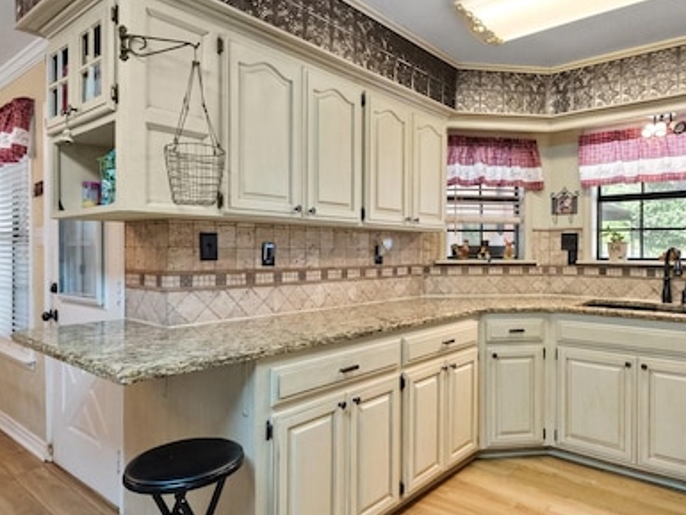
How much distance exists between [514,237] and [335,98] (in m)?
1.78

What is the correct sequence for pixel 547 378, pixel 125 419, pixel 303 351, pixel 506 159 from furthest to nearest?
pixel 506 159
pixel 547 378
pixel 125 419
pixel 303 351

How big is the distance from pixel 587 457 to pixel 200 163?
2.56m

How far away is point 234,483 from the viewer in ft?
6.06

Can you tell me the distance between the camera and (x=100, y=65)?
6.25 feet

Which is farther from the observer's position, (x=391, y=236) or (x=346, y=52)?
(x=391, y=236)

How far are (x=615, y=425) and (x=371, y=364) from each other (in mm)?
1507

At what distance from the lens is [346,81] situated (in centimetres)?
254

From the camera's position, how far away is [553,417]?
2.77 metres

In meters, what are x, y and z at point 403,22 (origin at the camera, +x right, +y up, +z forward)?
(0.36, 1.33, 2.74)

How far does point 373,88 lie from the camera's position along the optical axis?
8.90 feet

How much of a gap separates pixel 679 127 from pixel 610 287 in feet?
3.67

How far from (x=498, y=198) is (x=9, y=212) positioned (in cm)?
341

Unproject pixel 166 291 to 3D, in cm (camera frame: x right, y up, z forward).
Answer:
(-72, -14, 226)

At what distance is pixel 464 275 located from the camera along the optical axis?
3413 mm

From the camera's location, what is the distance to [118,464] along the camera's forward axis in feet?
8.60

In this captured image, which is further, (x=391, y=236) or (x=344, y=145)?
(x=391, y=236)

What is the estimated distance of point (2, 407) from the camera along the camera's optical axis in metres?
3.98

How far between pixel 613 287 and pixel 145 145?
2856mm

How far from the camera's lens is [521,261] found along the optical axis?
11.1 ft

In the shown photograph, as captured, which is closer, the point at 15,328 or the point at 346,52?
the point at 346,52

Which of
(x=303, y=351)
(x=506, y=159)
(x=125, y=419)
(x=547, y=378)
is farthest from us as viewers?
(x=506, y=159)

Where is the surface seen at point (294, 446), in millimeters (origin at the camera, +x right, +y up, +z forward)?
(-157, -686, 1847)
